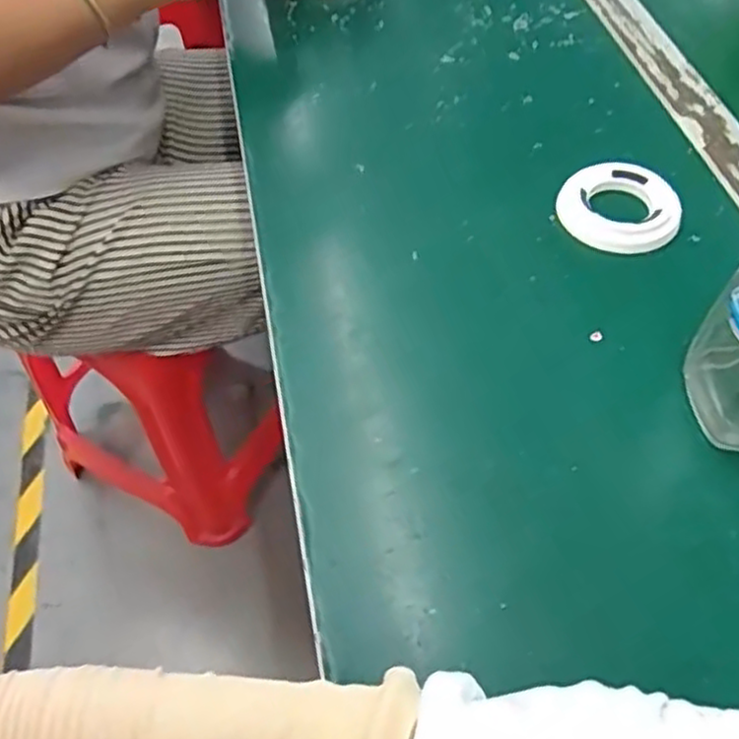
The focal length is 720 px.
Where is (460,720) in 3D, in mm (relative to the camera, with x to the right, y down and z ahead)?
(29, 111, 228)

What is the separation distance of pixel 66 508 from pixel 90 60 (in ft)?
2.57

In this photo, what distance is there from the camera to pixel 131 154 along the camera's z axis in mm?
709

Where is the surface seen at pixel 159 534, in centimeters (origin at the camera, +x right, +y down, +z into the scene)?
(-34.6, 27.1, 118.8)

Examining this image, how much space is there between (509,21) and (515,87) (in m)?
0.10

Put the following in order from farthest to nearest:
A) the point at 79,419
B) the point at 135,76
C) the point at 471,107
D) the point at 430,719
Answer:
the point at 79,419 → the point at 135,76 → the point at 471,107 → the point at 430,719

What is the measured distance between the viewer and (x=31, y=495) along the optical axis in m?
1.21

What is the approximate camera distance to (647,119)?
0.52m

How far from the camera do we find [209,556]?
3.869 feet

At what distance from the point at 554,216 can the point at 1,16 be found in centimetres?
38.0

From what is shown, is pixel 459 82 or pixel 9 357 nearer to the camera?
pixel 459 82

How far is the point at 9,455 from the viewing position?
1251 millimetres

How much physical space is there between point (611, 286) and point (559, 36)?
276mm

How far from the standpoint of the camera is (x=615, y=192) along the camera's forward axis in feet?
1.50

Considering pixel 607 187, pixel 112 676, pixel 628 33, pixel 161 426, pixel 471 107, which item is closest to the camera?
pixel 112 676

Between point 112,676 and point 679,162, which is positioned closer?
point 112,676

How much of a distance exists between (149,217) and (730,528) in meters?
0.56

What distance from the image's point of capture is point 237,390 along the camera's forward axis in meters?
1.32

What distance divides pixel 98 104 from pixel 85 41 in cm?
16.0

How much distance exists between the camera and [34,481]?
4.000 feet

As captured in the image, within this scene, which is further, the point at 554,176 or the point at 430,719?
the point at 554,176

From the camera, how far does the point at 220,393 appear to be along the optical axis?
1.32 m

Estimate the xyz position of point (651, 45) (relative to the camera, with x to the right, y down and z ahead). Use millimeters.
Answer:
(223, -256, 571)
